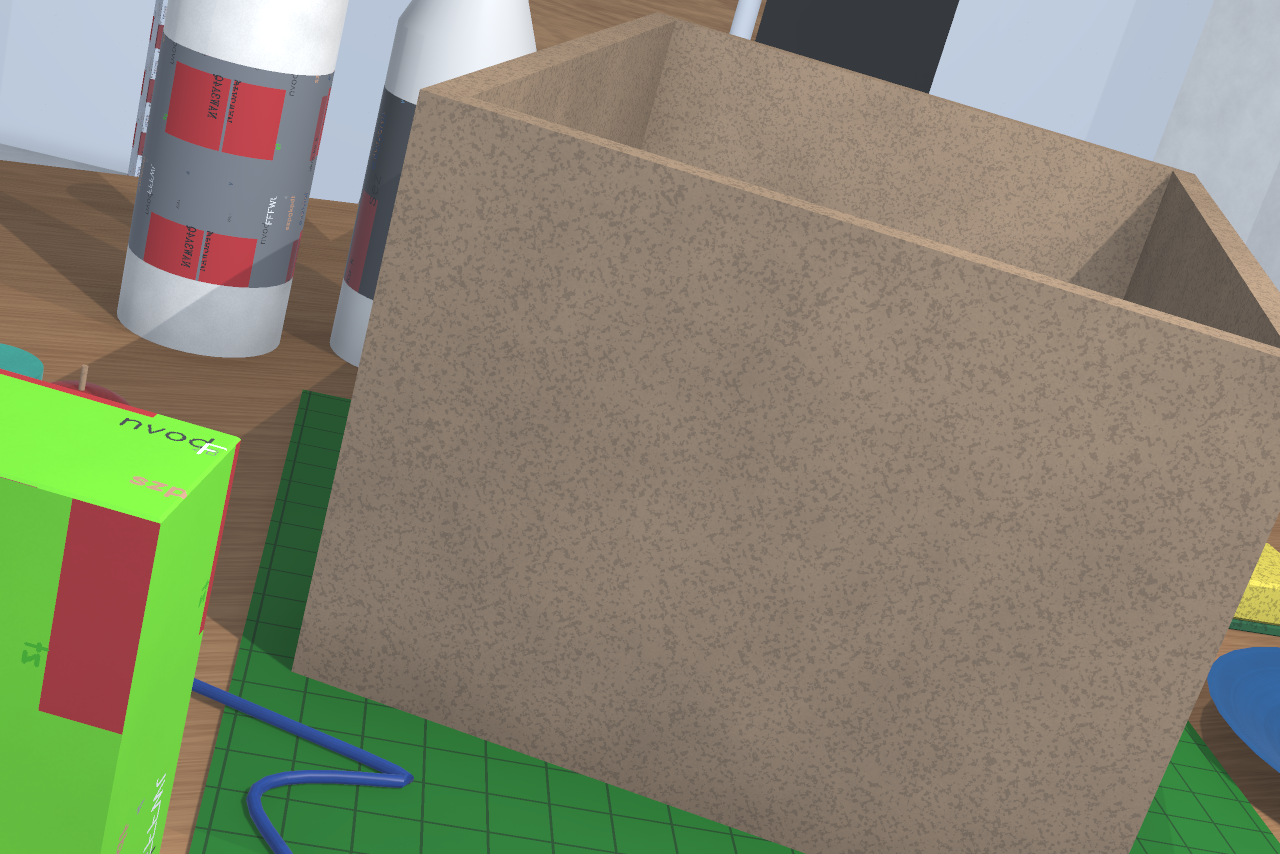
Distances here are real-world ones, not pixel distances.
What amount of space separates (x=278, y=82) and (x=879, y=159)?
31.8 cm

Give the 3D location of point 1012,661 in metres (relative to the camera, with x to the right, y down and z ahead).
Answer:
(0.124, 0.078, 0.554)

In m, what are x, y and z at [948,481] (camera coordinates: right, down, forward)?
(0.100, 0.018, 0.540)

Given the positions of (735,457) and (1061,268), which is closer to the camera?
(735,457)

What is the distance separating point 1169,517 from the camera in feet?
1.735

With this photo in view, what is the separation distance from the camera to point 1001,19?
3388 mm

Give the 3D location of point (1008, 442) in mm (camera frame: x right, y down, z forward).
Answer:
(118, 5, 532)

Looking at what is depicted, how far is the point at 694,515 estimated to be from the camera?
56.1cm

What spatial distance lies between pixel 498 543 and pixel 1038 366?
0.193 meters

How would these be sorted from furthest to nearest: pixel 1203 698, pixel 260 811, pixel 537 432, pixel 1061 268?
pixel 1061 268 → pixel 1203 698 → pixel 537 432 → pixel 260 811

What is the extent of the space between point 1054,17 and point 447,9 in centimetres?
277.6

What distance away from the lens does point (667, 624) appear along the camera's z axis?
1.888 ft

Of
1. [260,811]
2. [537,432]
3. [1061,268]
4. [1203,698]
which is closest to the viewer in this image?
[260,811]

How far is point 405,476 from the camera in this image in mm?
579

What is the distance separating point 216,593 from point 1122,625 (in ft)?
1.123

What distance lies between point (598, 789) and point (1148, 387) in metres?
0.236

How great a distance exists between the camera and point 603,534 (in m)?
0.570

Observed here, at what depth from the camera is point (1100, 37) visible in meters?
3.417

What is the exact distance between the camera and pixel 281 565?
26.95 inches

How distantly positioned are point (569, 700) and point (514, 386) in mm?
117

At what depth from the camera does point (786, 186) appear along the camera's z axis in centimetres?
91.1
